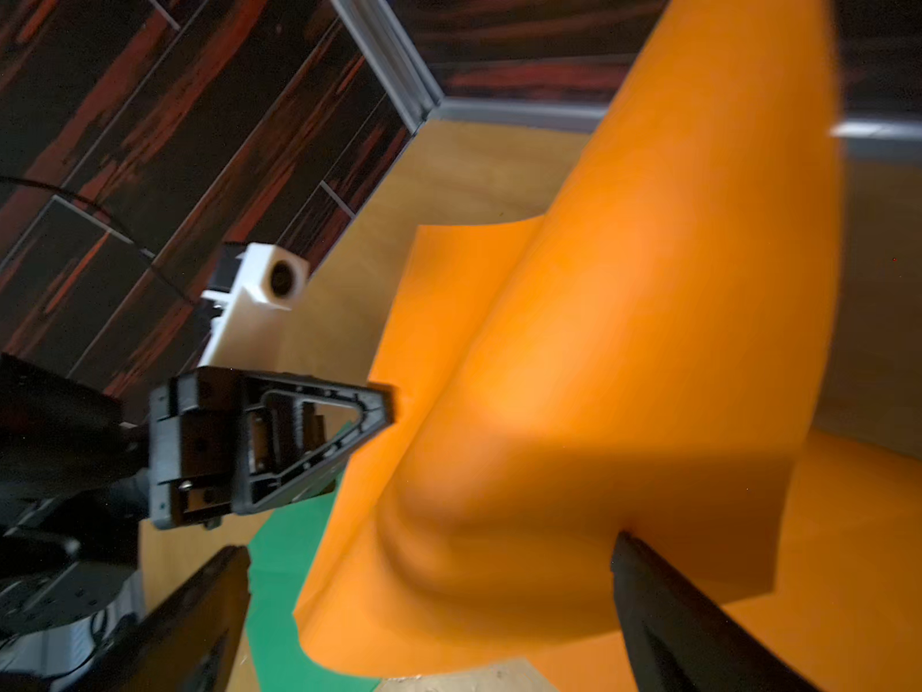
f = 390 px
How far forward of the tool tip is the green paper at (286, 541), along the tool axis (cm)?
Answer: 20.3 cm
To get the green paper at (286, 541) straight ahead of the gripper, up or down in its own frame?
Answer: Down
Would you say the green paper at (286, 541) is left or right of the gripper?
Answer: Left
